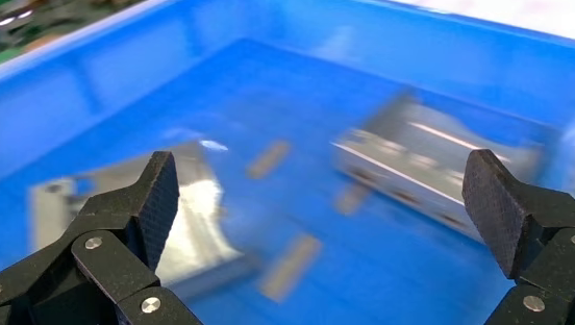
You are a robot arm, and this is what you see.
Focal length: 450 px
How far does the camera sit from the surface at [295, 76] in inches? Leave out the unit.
16.5

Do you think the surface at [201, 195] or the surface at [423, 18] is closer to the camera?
surface at [201, 195]

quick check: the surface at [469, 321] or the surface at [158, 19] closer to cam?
surface at [469, 321]

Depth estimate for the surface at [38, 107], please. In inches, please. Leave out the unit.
13.4

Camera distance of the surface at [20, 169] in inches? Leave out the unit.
13.6

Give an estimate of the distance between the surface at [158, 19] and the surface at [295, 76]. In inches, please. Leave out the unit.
5.2

